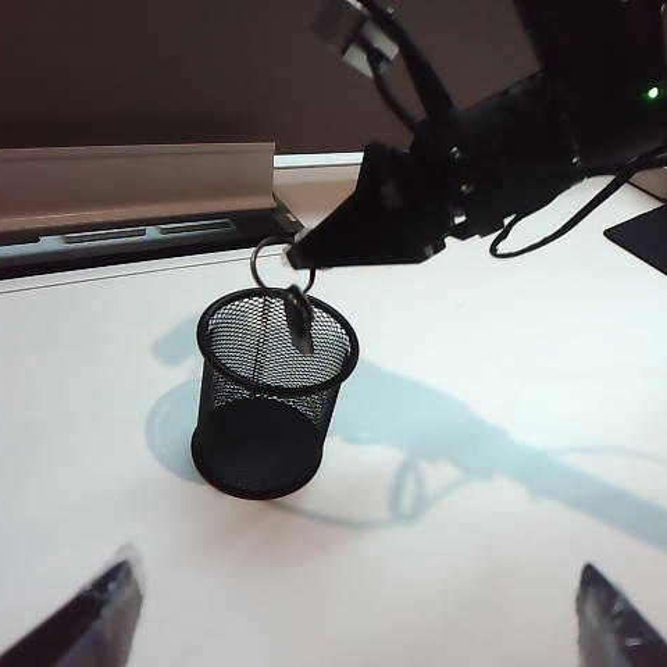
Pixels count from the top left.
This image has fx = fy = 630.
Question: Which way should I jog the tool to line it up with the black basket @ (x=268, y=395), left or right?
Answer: Left!

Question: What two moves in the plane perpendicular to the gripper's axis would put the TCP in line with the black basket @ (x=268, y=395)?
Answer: Shift 0.070 metres left and 0.110 metres down.

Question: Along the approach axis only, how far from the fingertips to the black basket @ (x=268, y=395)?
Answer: The black basket @ (x=268, y=395): 0.211 metres.

